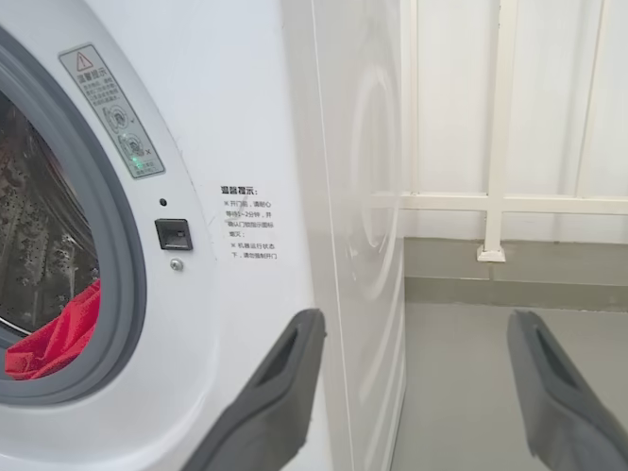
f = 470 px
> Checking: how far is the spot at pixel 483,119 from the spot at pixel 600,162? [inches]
11.6 inches
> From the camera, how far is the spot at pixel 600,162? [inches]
38.3 inches
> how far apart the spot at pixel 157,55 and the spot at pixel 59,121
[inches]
3.6 inches
